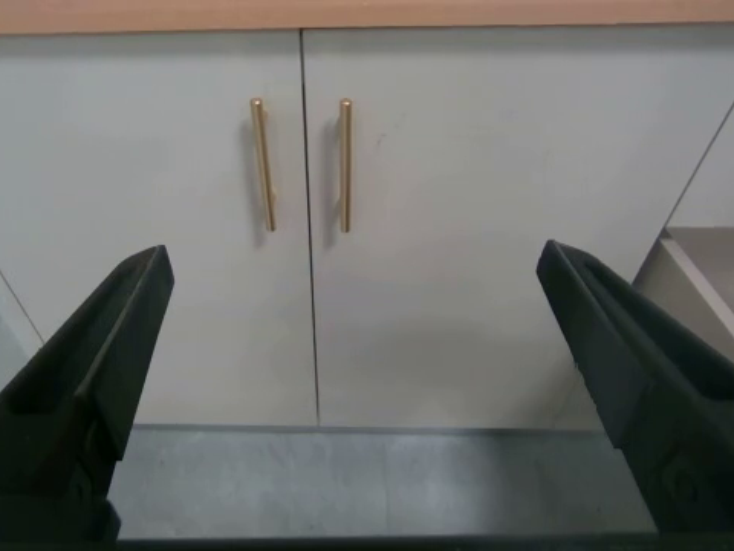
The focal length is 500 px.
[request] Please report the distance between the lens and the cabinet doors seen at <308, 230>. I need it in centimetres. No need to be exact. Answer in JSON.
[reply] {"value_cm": 61}
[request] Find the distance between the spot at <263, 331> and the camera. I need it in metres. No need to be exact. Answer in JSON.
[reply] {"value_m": 0.73}
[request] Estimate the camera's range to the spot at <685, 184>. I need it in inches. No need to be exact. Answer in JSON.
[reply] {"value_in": 24}
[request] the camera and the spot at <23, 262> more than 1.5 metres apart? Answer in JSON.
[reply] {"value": false}
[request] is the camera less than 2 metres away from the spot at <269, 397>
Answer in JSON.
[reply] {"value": true}
